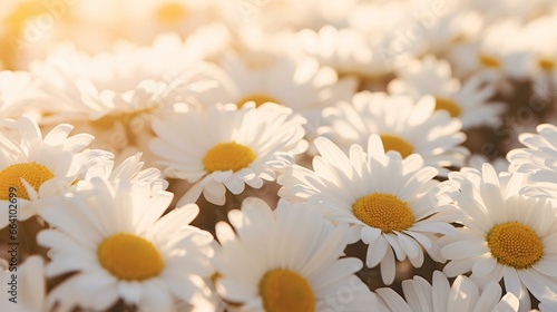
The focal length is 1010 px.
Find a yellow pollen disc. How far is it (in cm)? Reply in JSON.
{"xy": [129, 257], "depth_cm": 23.3}
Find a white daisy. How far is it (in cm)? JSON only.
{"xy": [123, 88], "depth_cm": 32.6}
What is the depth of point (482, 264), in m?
0.261
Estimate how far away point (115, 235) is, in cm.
24.0
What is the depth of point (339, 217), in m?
0.256
